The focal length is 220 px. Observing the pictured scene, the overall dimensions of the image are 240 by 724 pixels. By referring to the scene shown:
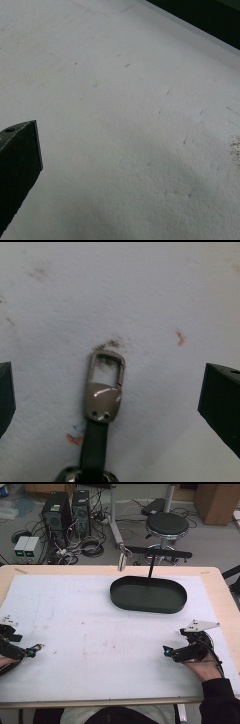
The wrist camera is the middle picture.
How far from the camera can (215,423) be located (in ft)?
0.317

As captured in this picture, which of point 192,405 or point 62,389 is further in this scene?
point 192,405

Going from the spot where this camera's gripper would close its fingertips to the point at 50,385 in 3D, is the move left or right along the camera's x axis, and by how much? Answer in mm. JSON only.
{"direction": "left", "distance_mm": 32}

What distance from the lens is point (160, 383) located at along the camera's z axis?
0.145 m

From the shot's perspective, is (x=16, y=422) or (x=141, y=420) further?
(x=141, y=420)

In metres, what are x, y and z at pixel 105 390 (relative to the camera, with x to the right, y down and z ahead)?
(-0.009, 0.016, 0.124)

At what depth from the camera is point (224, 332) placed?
17.5cm

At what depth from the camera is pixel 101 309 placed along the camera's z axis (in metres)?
0.148

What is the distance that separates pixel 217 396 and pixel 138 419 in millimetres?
52

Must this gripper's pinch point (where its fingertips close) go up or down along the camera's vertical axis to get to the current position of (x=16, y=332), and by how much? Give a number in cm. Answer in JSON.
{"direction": "up", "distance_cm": 2.6}

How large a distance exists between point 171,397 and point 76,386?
6.1 cm

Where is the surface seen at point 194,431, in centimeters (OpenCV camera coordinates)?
(4.5, 4.3, 14.3)

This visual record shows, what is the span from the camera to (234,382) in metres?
0.087

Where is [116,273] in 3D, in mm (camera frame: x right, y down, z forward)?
(-3, -65, 161)

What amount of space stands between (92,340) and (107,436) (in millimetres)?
59

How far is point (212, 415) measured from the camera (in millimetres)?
99

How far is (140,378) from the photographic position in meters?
0.142

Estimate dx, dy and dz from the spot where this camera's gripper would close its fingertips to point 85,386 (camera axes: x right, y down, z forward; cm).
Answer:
(-1.2, 0.7, 1.5)

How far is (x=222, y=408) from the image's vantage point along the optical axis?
9.3cm

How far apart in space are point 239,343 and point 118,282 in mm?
100

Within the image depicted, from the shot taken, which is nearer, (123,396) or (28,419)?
(28,419)

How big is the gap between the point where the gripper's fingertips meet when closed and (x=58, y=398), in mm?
31

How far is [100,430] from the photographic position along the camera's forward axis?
116 mm

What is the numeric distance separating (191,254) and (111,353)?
0.118m
